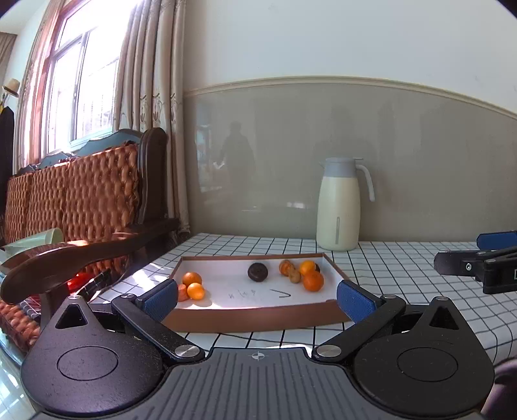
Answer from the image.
Prompt: In a horizontally flipped copy of this image, which side of the cream thermos jug would the dark round fruit at <257, 271> be on, right or left?
Response: right

Prompt: If detections are sorted by top-left-origin y in descending order, which comes first, the dark round fruit at <257, 271> or the cream thermos jug?
Response: the dark round fruit

Prompt: Scanning the photo from left to right, which object comes up first: the dark round fruit at <257, 271> or the cream thermos jug?
Response: the dark round fruit

